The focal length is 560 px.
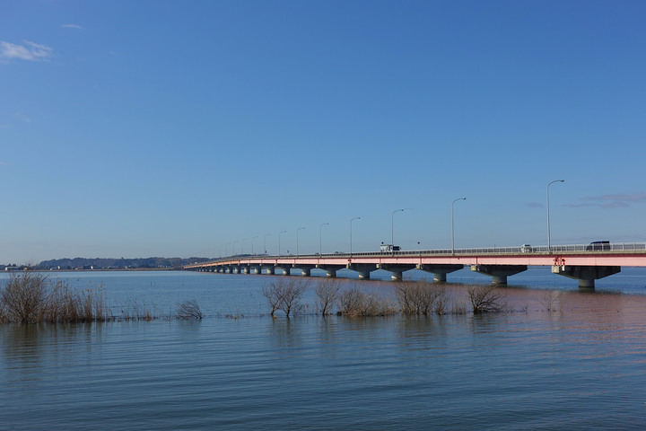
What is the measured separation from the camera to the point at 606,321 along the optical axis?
37.9m

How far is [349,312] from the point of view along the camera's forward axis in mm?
42406

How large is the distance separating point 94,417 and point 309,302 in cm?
4520

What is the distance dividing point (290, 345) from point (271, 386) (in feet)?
31.3

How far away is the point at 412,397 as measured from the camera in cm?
1820

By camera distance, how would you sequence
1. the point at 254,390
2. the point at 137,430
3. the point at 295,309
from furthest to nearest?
1. the point at 295,309
2. the point at 254,390
3. the point at 137,430

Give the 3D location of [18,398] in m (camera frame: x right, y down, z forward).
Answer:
(-10.24, 6.14, 18.98)

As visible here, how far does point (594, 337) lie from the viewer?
30.2 m

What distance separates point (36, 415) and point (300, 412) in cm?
790

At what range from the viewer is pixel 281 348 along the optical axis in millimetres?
28391

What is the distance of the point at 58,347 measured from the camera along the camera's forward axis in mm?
30000

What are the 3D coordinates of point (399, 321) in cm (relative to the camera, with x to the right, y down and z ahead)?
(523, 725, 3850)

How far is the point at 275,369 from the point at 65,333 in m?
18.5

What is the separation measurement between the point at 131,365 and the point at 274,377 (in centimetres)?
718

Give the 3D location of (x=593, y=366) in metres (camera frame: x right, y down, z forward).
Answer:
(10.62, 5.94, 22.17)

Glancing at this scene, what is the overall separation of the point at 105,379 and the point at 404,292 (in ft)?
86.2

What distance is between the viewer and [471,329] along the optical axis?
3416 centimetres

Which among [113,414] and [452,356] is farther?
[452,356]

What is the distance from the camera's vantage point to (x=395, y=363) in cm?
2395

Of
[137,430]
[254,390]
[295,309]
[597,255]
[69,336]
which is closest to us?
[137,430]

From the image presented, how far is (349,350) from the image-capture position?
2716 cm

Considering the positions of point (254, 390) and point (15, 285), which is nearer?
point (254, 390)

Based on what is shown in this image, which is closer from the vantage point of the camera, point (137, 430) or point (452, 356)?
point (137, 430)
